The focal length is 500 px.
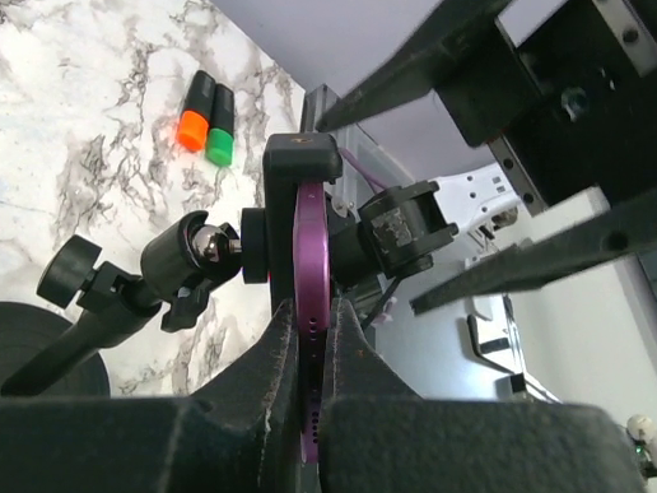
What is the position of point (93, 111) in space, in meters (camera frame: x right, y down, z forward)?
(-0.193, -0.111, 0.412)

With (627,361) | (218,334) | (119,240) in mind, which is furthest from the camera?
(627,361)

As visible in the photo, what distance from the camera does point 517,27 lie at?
665mm

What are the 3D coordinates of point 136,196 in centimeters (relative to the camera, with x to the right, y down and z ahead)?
(-15.7, -4.1, 41.2)

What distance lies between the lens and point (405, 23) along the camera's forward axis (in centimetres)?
66.1

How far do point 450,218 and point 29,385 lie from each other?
0.37 meters

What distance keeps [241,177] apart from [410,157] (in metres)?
0.41

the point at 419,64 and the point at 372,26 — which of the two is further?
the point at 372,26

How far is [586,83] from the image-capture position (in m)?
0.21

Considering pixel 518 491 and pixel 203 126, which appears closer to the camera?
pixel 518 491

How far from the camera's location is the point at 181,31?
0.55 metres

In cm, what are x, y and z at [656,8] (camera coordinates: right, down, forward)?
(11.9, -8.6, 17.6)

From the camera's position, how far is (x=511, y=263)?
196 mm

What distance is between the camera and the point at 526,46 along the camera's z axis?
219 mm

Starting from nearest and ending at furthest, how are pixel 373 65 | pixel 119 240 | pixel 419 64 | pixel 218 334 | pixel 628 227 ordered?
pixel 628 227 < pixel 419 64 < pixel 119 240 < pixel 218 334 < pixel 373 65

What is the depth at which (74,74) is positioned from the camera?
413 mm

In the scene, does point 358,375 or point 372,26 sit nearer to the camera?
point 358,375

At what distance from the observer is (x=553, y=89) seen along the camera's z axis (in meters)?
0.22

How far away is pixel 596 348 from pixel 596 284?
306 millimetres

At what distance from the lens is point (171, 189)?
44.4 centimetres

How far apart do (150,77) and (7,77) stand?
137 mm

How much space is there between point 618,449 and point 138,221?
0.41 m

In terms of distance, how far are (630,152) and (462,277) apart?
0.08 metres
